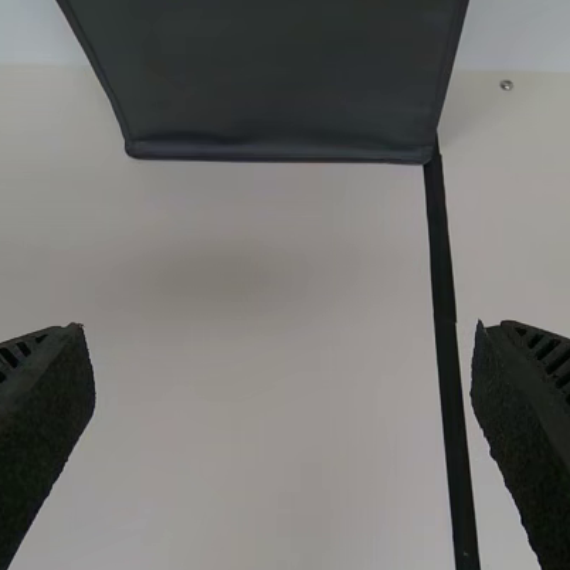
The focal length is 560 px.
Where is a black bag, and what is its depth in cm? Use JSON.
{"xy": [226, 61], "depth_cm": 43.3}
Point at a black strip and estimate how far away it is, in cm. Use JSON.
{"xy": [437, 210], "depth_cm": 51.6}
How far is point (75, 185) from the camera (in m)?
0.522
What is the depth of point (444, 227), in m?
0.508
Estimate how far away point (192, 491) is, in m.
0.408
